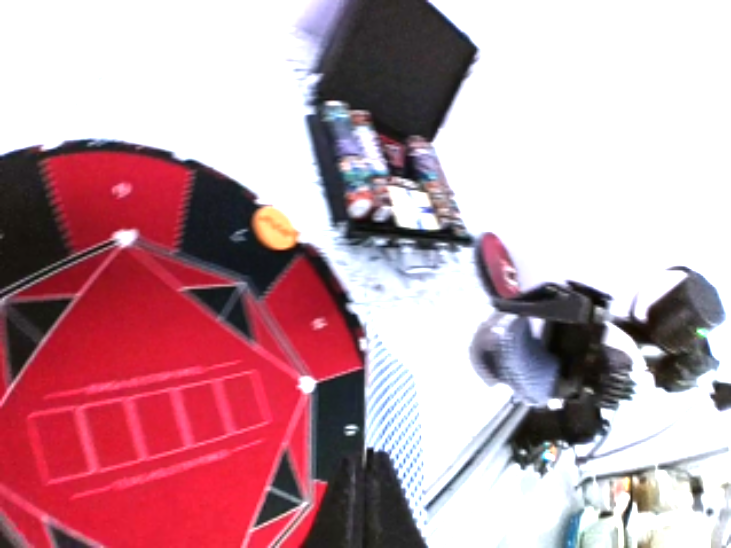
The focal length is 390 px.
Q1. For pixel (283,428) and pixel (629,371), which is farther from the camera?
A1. pixel (283,428)

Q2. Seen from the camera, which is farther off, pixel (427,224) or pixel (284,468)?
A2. pixel (427,224)

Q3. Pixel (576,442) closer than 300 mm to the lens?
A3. No

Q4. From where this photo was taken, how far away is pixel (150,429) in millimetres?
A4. 229

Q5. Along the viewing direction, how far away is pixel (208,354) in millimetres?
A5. 285

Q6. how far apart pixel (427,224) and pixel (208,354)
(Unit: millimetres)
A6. 372

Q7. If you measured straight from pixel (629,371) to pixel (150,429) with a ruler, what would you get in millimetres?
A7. 329

